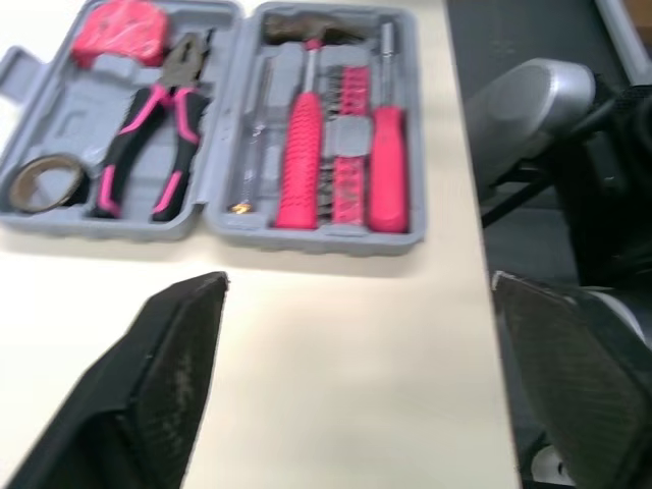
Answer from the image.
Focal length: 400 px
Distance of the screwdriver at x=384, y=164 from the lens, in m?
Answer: The estimated depth of the screwdriver at x=384, y=164 from the camera is 0.220 metres.
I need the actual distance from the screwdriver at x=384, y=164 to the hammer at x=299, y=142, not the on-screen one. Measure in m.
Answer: Between the screwdriver at x=384, y=164 and the hammer at x=299, y=142, the distance is 0.054 metres.
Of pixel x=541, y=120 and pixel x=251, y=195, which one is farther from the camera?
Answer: Depth comparison of pixel x=251, y=195 and pixel x=541, y=120: the farther is pixel x=541, y=120.
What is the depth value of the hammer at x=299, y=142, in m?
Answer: The hammer at x=299, y=142 appears at a camera distance of 0.236 metres.
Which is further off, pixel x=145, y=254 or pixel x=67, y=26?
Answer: Checking pixel x=145, y=254 against pixel x=67, y=26, the farther from the camera turns out to be pixel x=67, y=26.
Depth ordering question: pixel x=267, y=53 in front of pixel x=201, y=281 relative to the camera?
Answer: No
